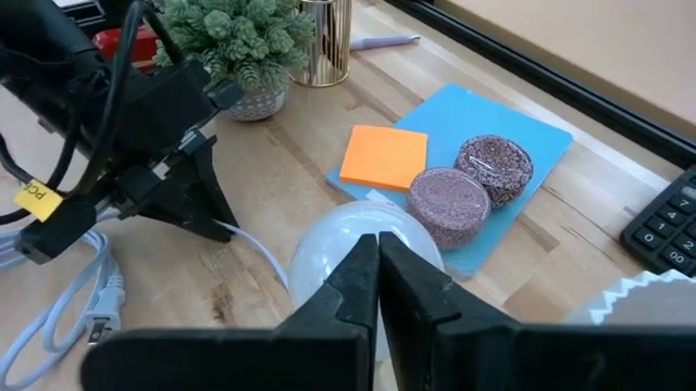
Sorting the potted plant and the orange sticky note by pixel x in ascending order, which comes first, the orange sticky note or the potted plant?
the potted plant
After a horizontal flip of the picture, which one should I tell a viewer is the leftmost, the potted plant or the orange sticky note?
the orange sticky note
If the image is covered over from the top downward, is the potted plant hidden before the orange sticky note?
yes
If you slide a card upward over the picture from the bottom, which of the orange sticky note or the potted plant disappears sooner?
the orange sticky note
